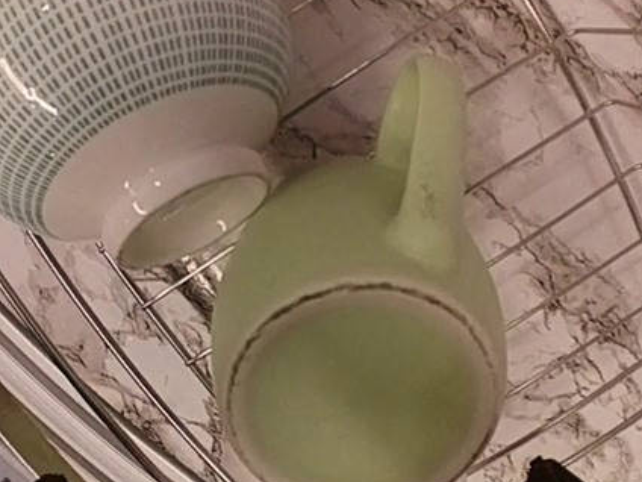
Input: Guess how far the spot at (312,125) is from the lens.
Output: 21.0 cm
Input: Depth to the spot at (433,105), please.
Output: 11.8 cm
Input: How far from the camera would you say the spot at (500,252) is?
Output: 22.3 cm
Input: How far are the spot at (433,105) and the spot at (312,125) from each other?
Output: 9.8 cm
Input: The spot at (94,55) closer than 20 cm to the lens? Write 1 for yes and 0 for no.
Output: 1
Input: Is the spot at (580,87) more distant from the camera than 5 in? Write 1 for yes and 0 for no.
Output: 1
